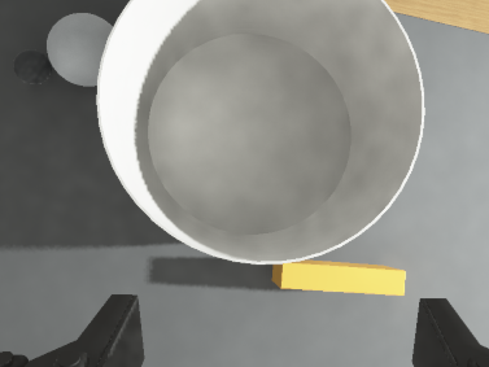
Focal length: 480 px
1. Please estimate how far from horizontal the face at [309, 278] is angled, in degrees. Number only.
0
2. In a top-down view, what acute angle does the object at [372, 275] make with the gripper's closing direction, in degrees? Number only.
4
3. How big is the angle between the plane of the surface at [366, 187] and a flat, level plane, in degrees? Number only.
83
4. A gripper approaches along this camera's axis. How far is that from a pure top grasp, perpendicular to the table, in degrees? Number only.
6
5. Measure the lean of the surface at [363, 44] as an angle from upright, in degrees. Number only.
5
